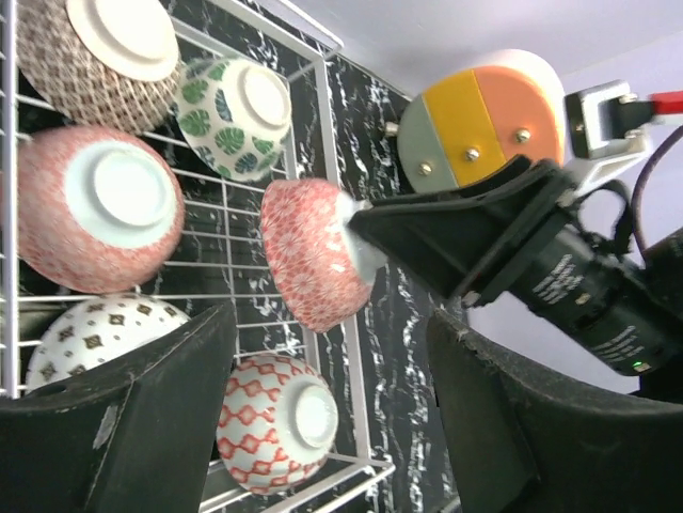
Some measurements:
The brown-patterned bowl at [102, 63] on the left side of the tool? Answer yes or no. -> yes
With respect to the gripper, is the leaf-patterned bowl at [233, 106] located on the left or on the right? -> left
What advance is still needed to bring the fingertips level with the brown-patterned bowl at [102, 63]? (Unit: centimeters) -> about 18.3 cm
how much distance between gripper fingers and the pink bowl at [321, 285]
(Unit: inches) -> about 4.2 in
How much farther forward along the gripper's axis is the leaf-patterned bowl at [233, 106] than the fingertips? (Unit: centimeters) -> about 23.7 cm
